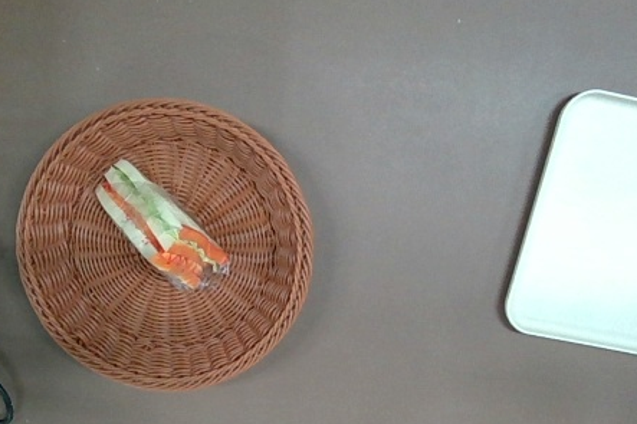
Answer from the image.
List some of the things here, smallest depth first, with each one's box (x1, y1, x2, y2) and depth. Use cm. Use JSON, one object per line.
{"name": "wrapped sandwich", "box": [96, 160, 229, 289], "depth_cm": 51.4}
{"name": "round wicker basket", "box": [17, 99, 313, 391], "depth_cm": 59.4}

